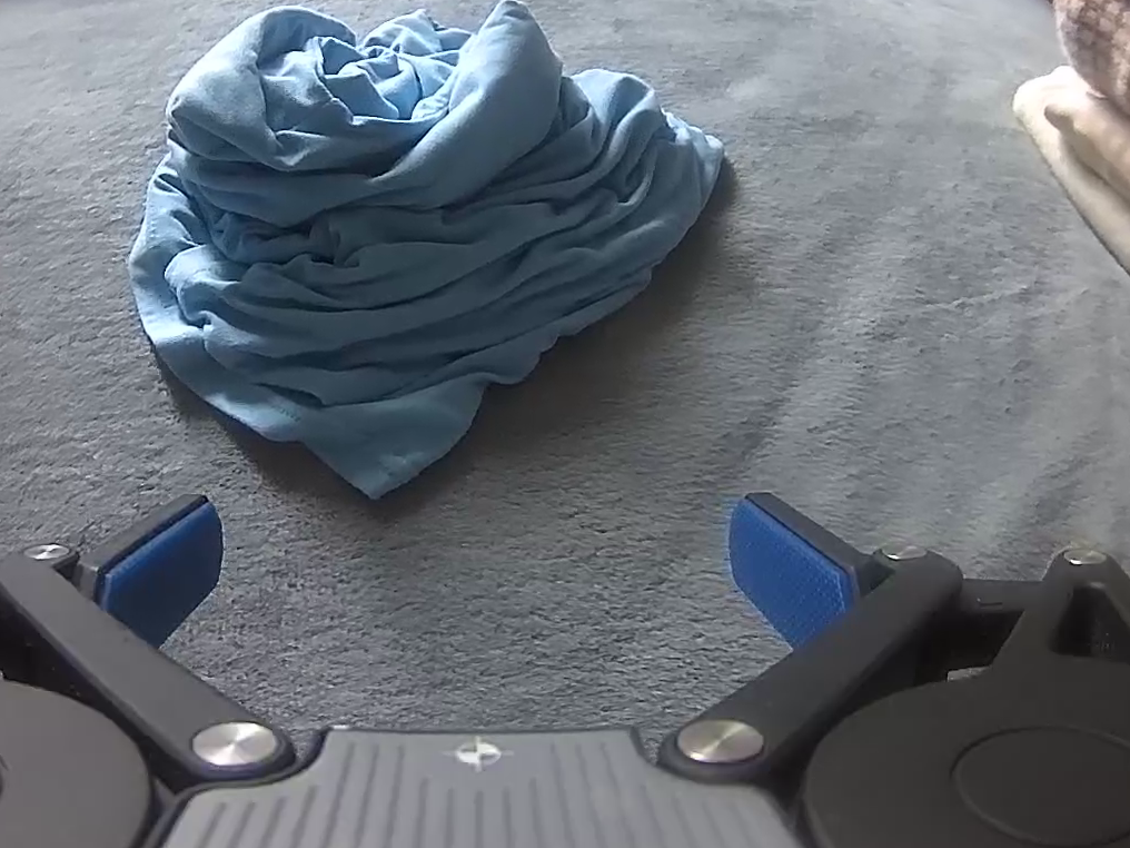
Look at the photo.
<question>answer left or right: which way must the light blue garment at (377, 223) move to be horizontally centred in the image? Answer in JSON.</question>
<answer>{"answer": "right"}</answer>
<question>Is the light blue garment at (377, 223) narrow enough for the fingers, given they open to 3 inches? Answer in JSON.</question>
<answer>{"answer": false}</answer>
